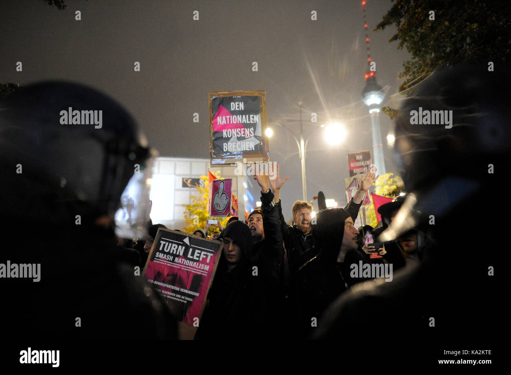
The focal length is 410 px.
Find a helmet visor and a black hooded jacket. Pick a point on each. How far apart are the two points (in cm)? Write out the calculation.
Helmet visor: pixel (135, 204), depth ≈ 119.7 cm
Black hooded jacket: pixel (321, 269), depth ≈ 255.8 cm
Offset across the image ≈ 89.4 cm
Depth offset = 255.8 - 119.7 = 136.1 cm
Straight-line distance = √(offset across the image² + depth offset²) = √(89.4² + 136.1²) = 162.8 cm
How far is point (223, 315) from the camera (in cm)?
251.4
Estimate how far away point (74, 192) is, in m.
1.034
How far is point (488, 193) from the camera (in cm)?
123.6
